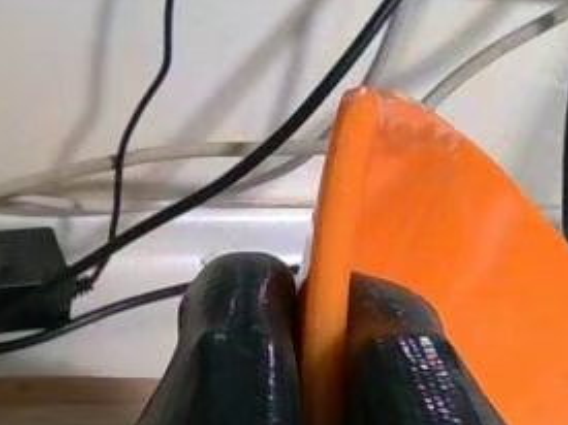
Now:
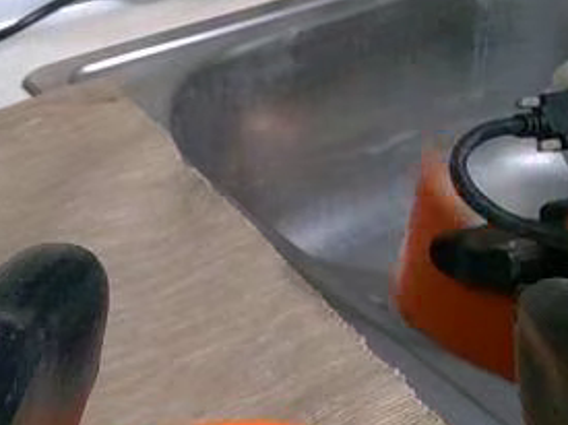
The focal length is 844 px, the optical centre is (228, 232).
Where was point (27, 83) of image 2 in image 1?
hidden
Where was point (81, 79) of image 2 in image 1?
hidden
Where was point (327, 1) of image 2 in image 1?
out of view
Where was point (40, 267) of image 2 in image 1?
on the gripper
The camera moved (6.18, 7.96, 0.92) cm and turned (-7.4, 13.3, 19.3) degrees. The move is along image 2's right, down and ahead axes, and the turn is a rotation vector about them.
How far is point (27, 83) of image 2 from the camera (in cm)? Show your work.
Same point in image 1: hidden, so can't triangulate
Depth by eye: about 46.9 cm
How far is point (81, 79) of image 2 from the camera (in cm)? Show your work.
Same point in image 1: hidden, so can't triangulate
Depth by eye: about 46.7 cm
